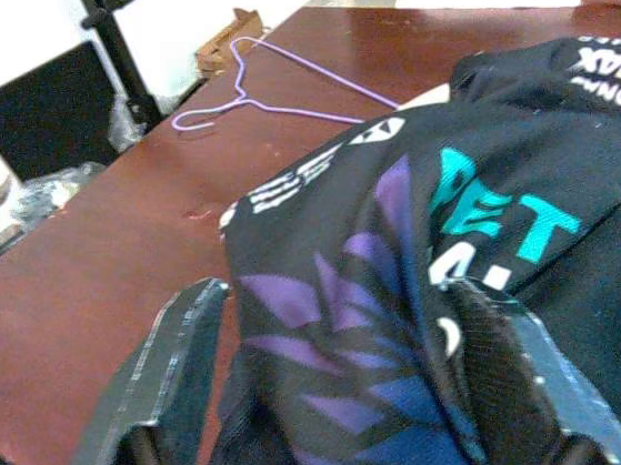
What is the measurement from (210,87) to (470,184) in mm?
518

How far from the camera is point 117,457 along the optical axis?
62 millimetres

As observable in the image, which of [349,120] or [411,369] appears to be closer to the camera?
[411,369]

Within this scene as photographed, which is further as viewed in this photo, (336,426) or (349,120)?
(349,120)

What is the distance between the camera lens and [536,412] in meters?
0.071

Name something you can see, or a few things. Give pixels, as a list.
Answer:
- purple hanger (244,100)

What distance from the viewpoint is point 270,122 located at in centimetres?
49.7

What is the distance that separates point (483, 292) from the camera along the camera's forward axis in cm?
9.4

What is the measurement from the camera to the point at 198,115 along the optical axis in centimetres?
52.8

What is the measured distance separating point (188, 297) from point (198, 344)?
1.3 cm

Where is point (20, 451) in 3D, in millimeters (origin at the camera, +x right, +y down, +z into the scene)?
(-163, 123, 252)

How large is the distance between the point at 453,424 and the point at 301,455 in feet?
0.112

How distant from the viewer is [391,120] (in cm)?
17.3

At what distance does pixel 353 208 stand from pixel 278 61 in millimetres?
531

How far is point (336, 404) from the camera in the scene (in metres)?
0.102

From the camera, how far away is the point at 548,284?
0.119 m

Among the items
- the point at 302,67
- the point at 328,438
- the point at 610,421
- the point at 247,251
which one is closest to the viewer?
the point at 610,421

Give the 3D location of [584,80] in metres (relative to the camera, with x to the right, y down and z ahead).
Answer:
(0.170, -0.095, 0.283)
